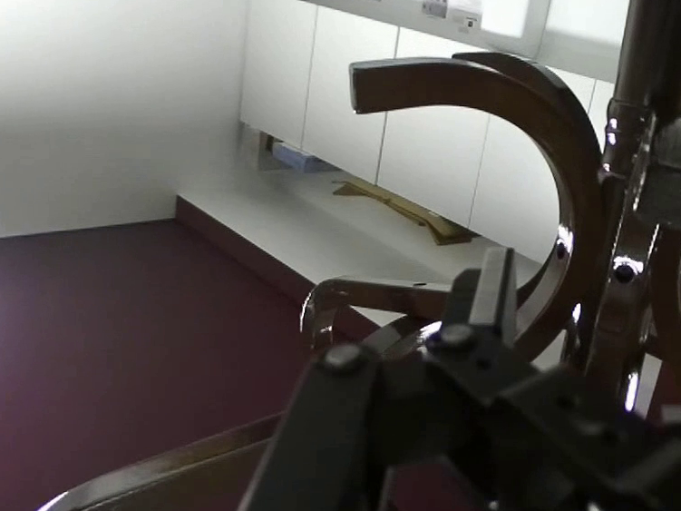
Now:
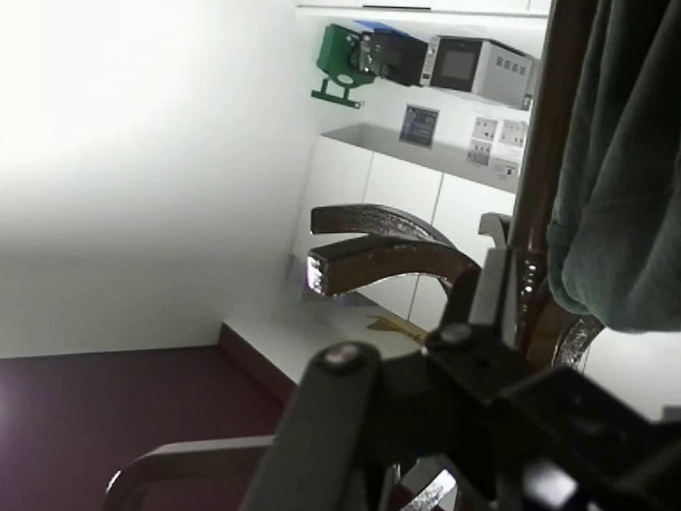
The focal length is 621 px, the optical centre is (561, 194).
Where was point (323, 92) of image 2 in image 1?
out of view
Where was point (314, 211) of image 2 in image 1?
[367, 66]
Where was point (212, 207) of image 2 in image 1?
[144, 73]
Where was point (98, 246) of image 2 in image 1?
[21, 120]
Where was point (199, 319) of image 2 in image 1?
[150, 192]
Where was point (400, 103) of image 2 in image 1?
out of view
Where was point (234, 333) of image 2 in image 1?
[191, 206]
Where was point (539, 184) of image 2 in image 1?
[661, 21]
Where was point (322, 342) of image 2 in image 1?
[287, 210]
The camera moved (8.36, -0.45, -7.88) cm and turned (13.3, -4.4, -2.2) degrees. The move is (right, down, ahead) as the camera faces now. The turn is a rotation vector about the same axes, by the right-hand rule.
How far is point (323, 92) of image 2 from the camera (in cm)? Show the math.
Same point in image 1: out of view, so can't triangulate
Depth ≈ 360.7 cm
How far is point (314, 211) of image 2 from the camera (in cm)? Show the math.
Same point in image 1: (367, 66)
Lens distortion: small
Corrected for the turn = (367, 66) rotated by (-13.3, 4.4, 2.2) degrees = (424, 207)
Shift in x = 424 - 314 = 110 px
Pixels from centre = 424 - 561 = -137 px
Depth = (focal length × move right - pixels from centre × move ahead) / shift = (621 × 8.36 - (-137) × (-7.88)) / 110 = (5191.56 - 1079.56) / 110 = 4112 / 110 = 37.4 cm
